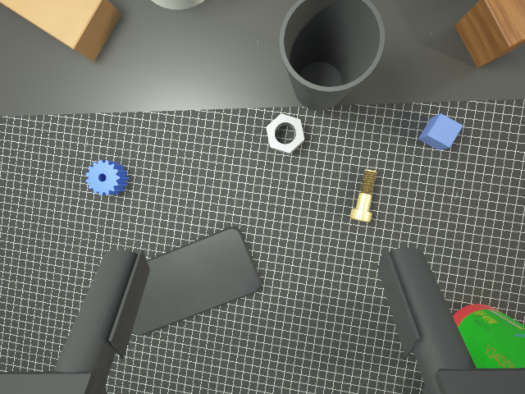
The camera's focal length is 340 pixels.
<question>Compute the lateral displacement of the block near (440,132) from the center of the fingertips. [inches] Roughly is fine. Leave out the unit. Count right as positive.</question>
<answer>6</answer>
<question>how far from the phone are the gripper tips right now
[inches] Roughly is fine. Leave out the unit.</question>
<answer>9</answer>
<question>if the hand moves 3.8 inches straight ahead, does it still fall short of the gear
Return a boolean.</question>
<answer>True</answer>
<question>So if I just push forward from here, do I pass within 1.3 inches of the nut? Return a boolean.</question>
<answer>False</answer>
